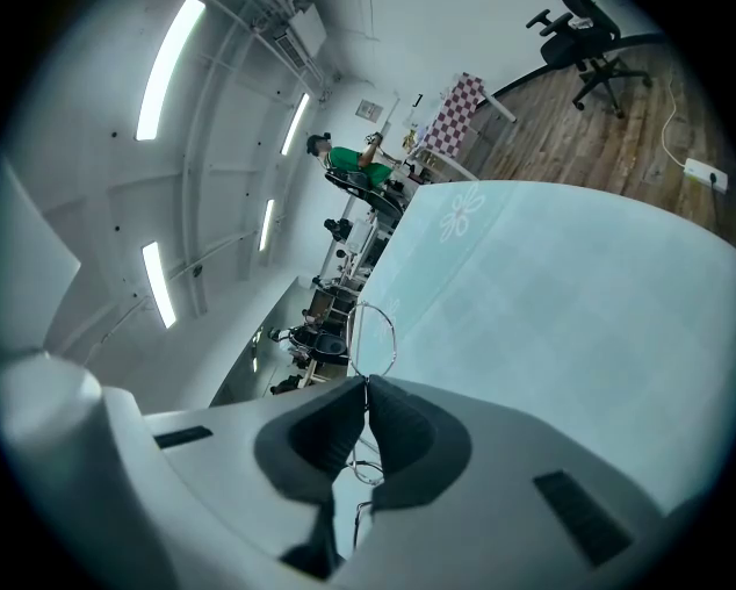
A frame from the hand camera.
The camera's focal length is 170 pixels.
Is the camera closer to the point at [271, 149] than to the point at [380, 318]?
nope

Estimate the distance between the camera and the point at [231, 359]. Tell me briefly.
Around 9 ft.

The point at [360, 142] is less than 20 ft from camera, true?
yep

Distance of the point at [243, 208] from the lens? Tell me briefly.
It's 10 ft away.

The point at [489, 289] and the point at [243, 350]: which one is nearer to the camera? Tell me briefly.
The closer one is the point at [489, 289].

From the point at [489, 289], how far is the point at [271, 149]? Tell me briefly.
Roughly 14 ft in a straight line.

